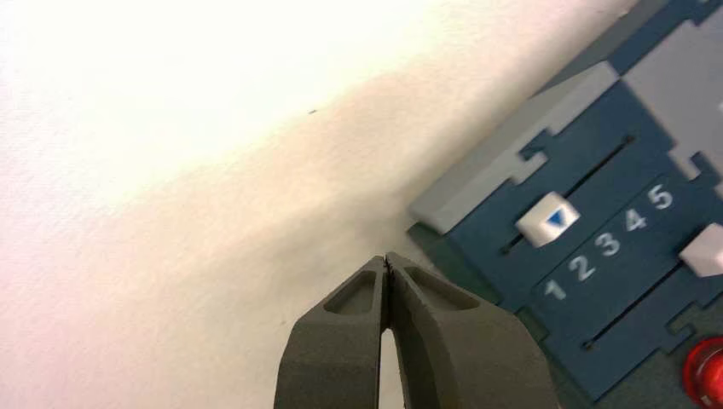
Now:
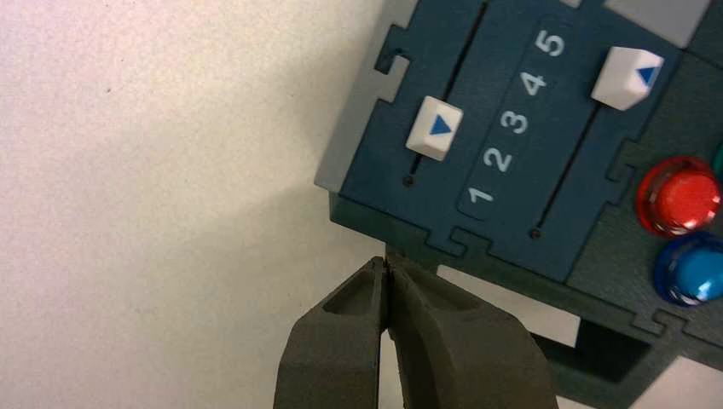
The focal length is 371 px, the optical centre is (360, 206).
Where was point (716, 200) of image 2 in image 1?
out of view
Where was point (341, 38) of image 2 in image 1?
hidden
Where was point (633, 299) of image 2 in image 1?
out of view
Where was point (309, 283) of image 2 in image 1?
out of view
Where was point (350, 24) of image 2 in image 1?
hidden
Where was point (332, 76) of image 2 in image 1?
hidden
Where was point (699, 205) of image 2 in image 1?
out of view
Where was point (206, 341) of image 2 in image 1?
out of view
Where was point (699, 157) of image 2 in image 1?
out of view
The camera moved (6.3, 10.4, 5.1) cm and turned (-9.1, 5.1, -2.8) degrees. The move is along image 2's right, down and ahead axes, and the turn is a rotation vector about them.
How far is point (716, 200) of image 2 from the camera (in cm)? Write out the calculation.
Match in image 1: out of view, so can't triangulate
Depth by eye ≈ 13.8 cm
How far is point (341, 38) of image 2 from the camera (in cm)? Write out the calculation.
Match in image 1: hidden, so can't triangulate
Depth by eye ≈ 20.7 cm
